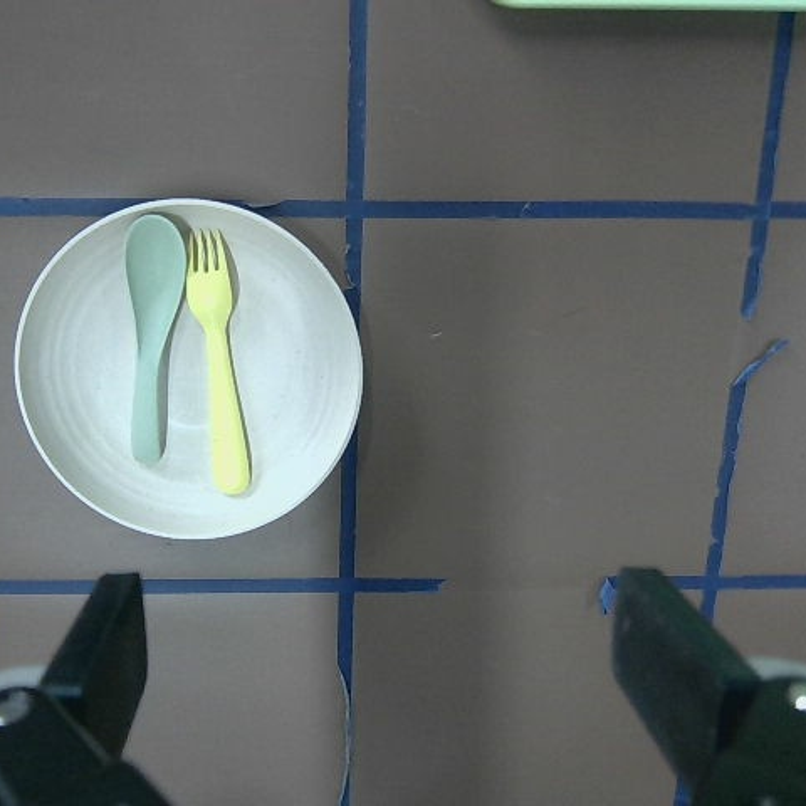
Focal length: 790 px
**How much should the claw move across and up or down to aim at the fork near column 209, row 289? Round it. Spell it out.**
Three inches to the left, two inches up

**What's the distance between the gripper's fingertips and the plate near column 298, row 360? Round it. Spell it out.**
Twelve inches

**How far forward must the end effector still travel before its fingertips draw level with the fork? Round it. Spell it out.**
Twelve inches

